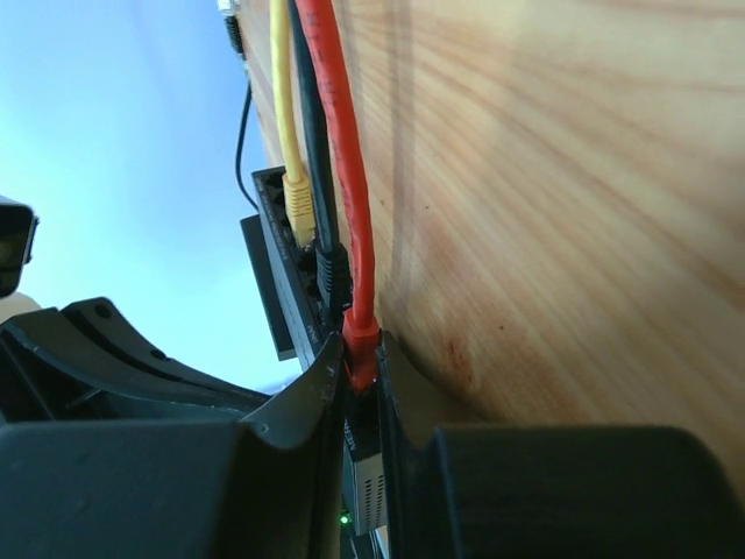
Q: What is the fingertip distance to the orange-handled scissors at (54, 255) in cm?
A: not found
Q: Locate the red plug and estimate the distance from the camera (cm).
A: (359, 344), 13.6 cm
